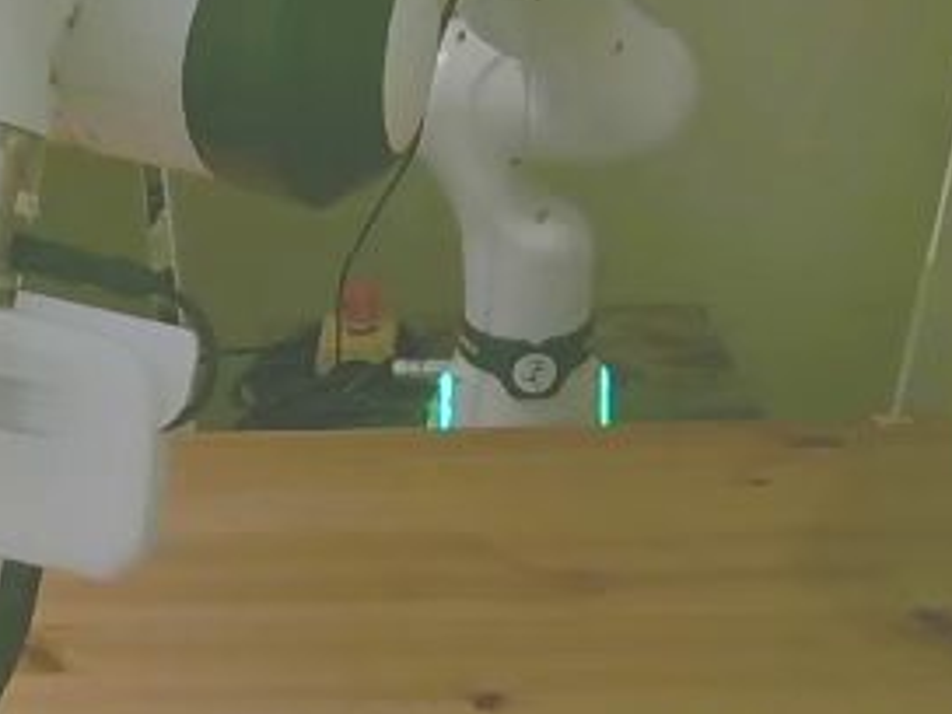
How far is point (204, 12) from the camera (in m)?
0.411
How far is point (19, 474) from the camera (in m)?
0.402
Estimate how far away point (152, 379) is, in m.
0.400
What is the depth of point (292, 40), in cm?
40.2
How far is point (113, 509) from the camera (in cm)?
40.1
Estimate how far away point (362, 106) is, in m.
0.417
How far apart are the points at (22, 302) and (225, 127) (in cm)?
8.8
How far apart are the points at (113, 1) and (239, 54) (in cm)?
4.7
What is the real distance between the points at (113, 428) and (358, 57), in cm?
13.5
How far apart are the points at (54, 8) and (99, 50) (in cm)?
3.8
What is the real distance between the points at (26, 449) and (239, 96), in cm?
12.6
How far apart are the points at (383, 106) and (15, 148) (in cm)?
11.4
